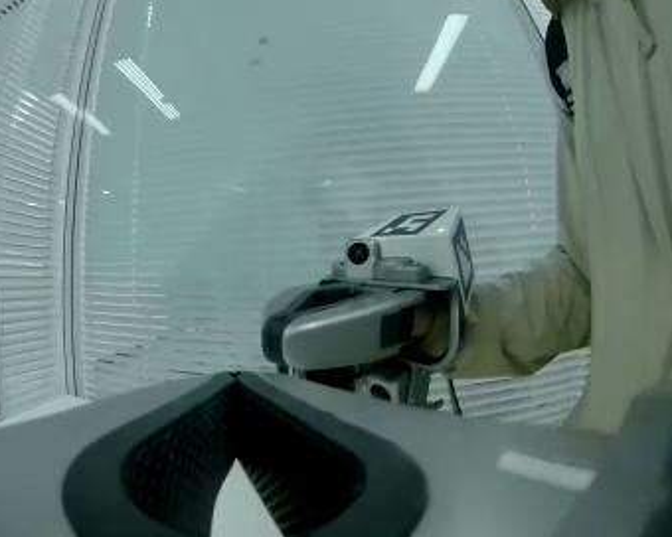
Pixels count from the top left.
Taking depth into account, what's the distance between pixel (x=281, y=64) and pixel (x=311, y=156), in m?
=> About 0.239 m apart.
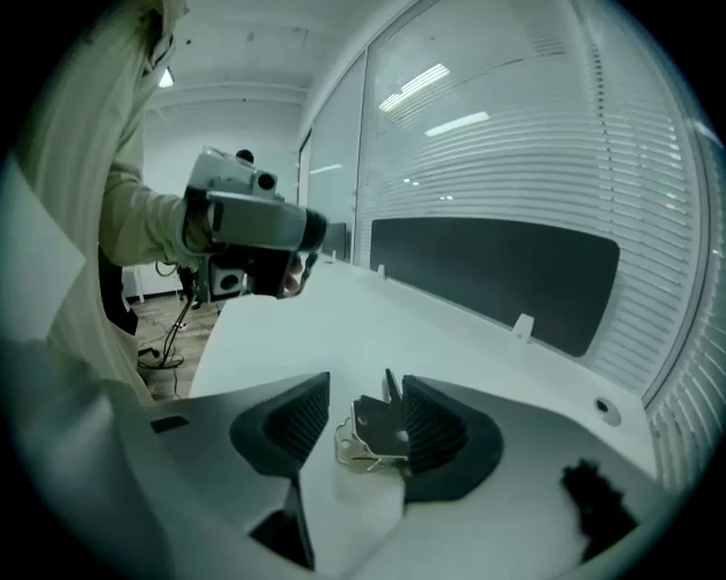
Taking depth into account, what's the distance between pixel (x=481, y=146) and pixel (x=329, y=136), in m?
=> About 1.436 m apart.
